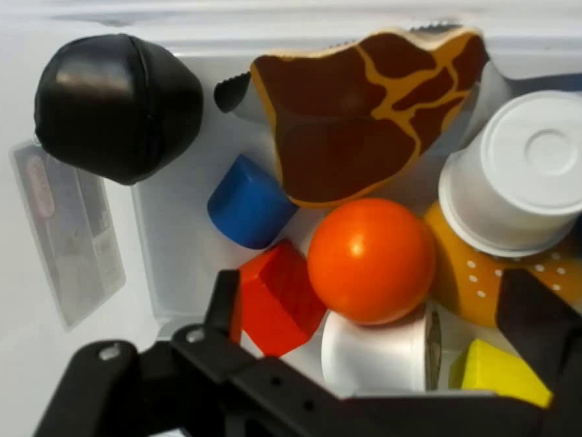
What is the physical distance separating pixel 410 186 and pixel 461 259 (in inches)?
1.41

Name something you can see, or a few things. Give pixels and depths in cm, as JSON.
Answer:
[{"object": "red block", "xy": [284, 299], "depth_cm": 20.5}]

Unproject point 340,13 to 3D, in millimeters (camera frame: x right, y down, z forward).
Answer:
(19, -79, 187)

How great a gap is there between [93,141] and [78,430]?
11.8 centimetres

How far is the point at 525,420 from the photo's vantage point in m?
0.088

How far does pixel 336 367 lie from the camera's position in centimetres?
20.8

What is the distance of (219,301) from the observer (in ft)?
0.433

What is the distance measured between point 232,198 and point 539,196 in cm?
12.1

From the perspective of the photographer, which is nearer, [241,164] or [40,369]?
[241,164]

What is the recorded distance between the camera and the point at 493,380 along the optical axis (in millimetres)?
200

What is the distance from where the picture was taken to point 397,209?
0.188 metres

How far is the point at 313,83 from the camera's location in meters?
0.174

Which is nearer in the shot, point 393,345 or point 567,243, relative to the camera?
point 567,243

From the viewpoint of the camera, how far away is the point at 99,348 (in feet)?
0.348

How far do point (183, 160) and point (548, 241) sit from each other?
154mm

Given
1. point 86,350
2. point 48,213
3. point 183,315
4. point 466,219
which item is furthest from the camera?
point 183,315

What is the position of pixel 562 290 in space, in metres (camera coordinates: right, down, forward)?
(0.102, 0.027, 0.183)

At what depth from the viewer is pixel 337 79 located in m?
0.169
